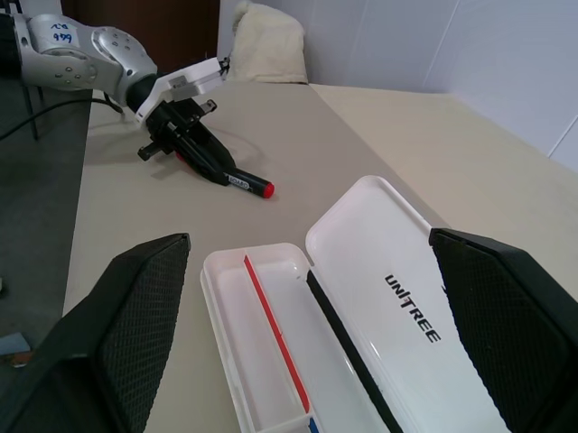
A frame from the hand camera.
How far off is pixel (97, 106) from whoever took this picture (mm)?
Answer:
About 469 mm.
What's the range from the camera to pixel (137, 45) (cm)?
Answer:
Roughly 37.4 cm.
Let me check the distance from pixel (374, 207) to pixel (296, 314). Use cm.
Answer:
roughly 10.0 cm
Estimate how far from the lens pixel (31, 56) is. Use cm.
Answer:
It's about 31.3 cm away.
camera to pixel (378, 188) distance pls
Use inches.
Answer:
10.7 in from the camera.
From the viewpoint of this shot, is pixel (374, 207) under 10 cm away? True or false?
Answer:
false
